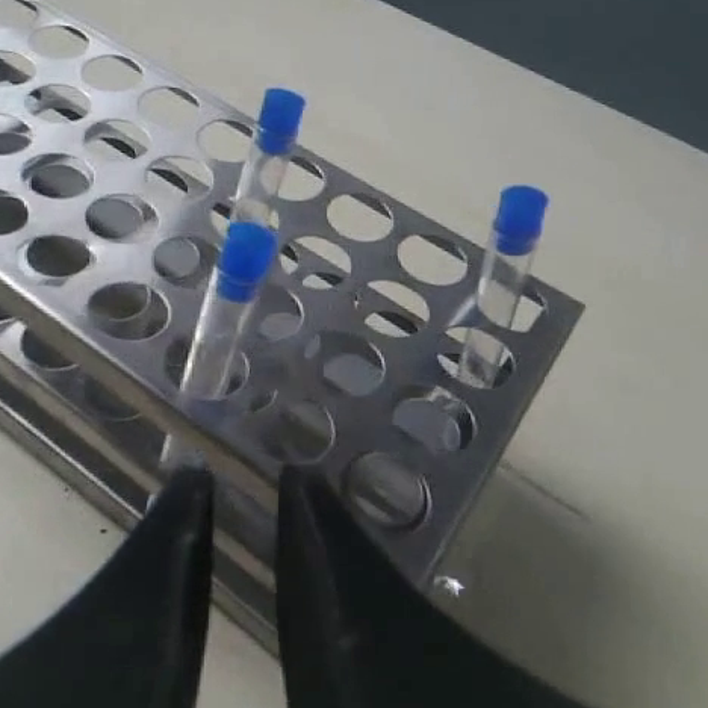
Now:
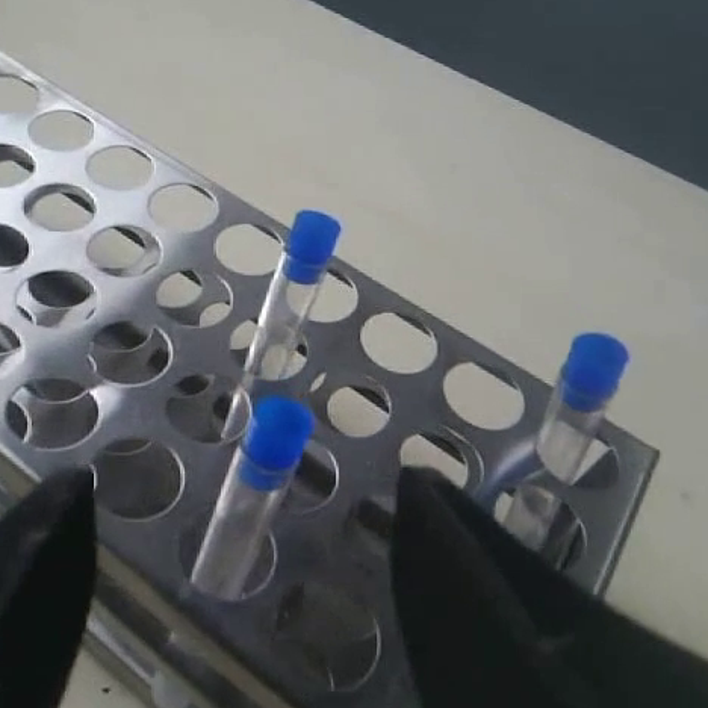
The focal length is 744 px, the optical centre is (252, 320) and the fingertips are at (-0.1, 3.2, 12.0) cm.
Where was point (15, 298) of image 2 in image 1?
[21, 173]
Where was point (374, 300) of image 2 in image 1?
[340, 183]
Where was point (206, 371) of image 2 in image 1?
[190, 235]
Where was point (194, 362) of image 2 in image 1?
[179, 228]
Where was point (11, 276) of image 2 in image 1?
[16, 156]
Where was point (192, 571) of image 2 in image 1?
[181, 381]
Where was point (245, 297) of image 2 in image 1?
[224, 180]
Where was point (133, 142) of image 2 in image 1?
[125, 53]
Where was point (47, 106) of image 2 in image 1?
[45, 22]
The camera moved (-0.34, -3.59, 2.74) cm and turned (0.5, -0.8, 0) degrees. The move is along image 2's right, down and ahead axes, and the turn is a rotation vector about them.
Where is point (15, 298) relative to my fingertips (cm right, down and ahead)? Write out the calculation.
In image 1: (21, 173)
Lens distortion: small
Corrected for the turn = (21, 173) rotated by (-0.5, 0.8, 0) degrees = (33, 180)
Shift in y = 180 - 298 = -118 px
Pixels from centre = 180 - 320 = -140 px
Depth = (focal length × move down - pixels from centre × move ahead) / shift = (744 × (-3.59) - (-140) × 2.74) / (-118) = (-2670.96 - (-383.6)) / (-118) = -2287.36 / (-118) = 19.4 cm
Right of the camera = (x - centre x) × depth / focal length = (15 - 252) × 19.4 / 744 = -6.2 cm
Down from the camera = (y - centre y) × depth / focal length = (298 - 320) × 19.4 / 744 = -0.6 cm
From the fingertips = (right, down, depth) - fingertips = (-6.2, -0.6, 19.4) - (-0.1, 3.2, 12.0) = (-6.1, -3.8, 7.4) cm
Between the fingers? no
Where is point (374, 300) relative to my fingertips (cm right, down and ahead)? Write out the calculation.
In image 1: (340, 183)
Lens distortion: small
Corrected for the turn = (340, 183) rotated by (-0.5, 0.8, 0) degrees = (350, 189)
Shift in y = 189 - 300 = -111 px
Pixels from centre = 189 - 320 = -131 px
Depth = (focal length × move down - pixels from centre × move ahead) / shift = (744 × (-3.59) - (-131) × 2.74) / (-111) = (-2670.96 - (-358.94)) / (-111) = -2312.02 / (-111) = 20.8 cm
Right of the camera = (x - centre x) × depth / focal length = (374 - 252) × 20.8 / 744 = 3.4 cm
Down from the camera = (y - centre y) × depth / focal length = (300 - 320) × 20.8 / 744 = -0.6 cm
From the fingertips = (right, down, depth) - fingertips = (3.4, -0.6, 20.8) - (-0.1, 3.2, 12.0) = (3.5, -3.8, 8.8) cm
Between the fingers? no
